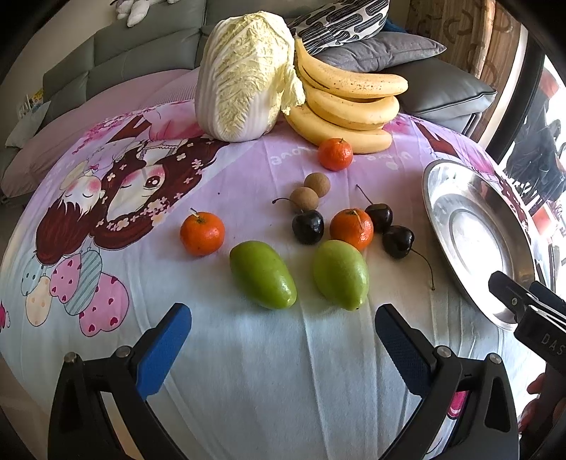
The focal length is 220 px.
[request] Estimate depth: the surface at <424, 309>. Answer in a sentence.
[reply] The z-distance from the camera to the surface at <424, 309> is 15.0 cm.
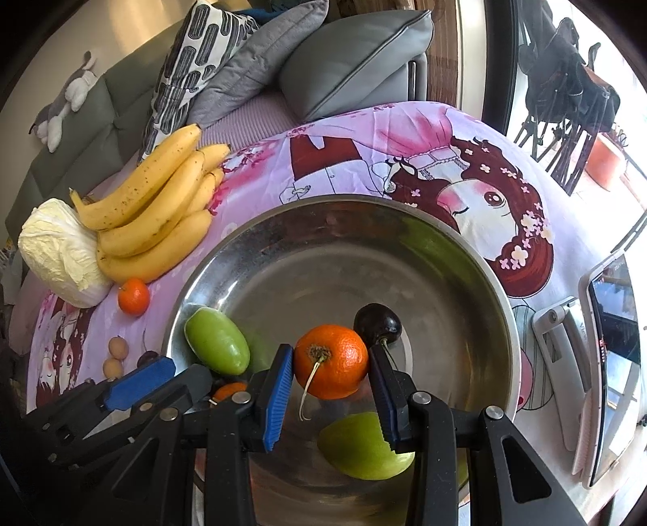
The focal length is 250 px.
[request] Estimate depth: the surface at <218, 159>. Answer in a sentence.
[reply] The z-distance from the camera to the surface at <218, 159> is 25.3 cm.
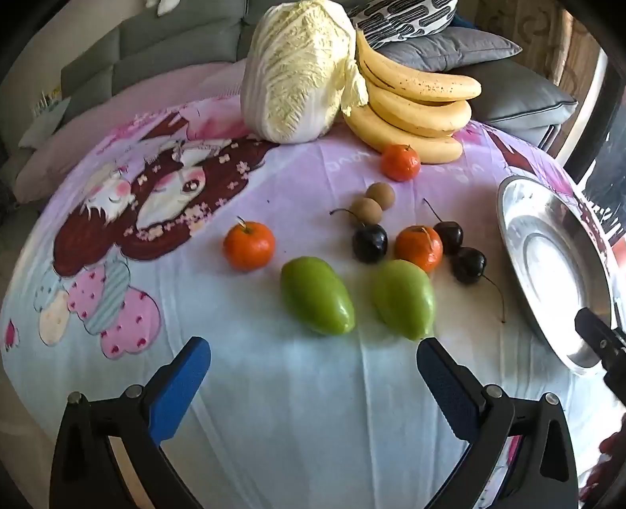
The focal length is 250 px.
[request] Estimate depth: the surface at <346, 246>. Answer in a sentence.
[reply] The z-distance from the camera to the surface at <346, 246> is 18.6 cm.
